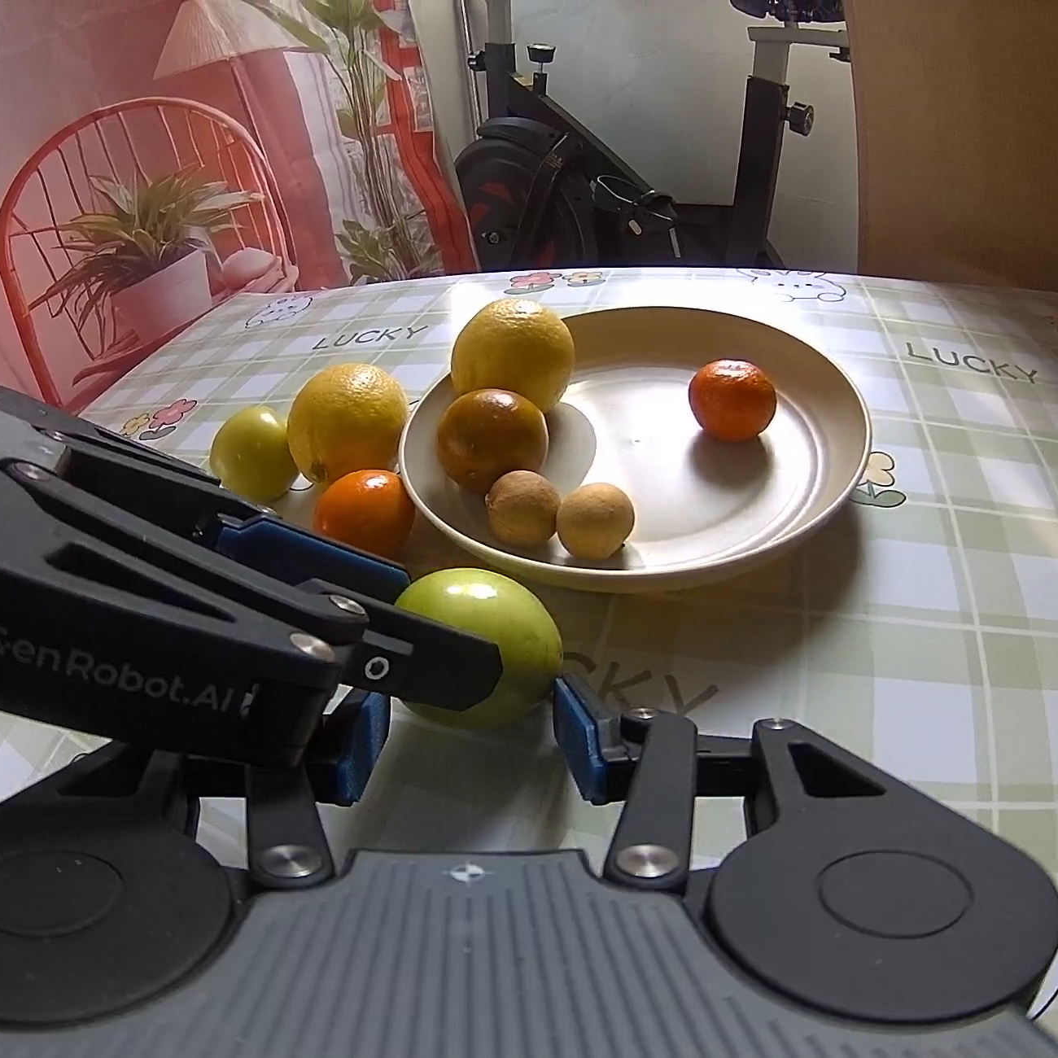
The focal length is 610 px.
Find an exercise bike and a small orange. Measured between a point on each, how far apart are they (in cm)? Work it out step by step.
Exercise bike: at (551, 196), depth ≈ 106.4 cm
Small orange: at (365, 509), depth ≈ 22.5 cm
Difference in the image plane ≈ 69.6 cm
Depth difference = 106.4 - 22.5 = 83.9 cm
Distance = √(difference in the image plane² + depth difference²) = √(69.6² + 83.9²) = 109.0 cm
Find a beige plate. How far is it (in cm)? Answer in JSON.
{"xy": [718, 509], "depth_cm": 21.4}
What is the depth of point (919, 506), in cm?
19.0
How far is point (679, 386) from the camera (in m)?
0.278
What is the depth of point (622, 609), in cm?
19.7
